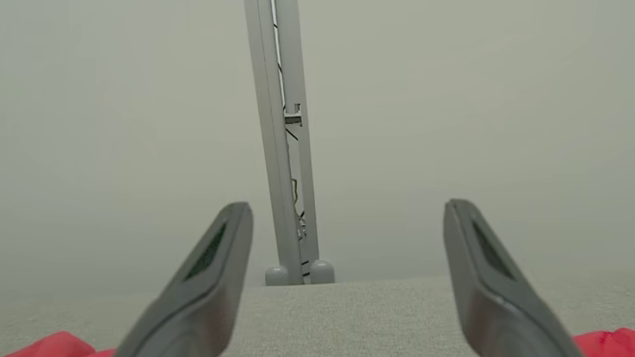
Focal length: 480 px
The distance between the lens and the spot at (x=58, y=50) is 69 centimeters.
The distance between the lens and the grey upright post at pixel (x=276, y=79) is 70 centimeters.
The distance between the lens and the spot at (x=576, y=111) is 67 centimeters.
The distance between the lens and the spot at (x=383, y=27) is 66 centimeters.
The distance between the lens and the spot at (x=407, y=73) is 68 centimeters.
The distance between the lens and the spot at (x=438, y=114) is 69 centimeters.
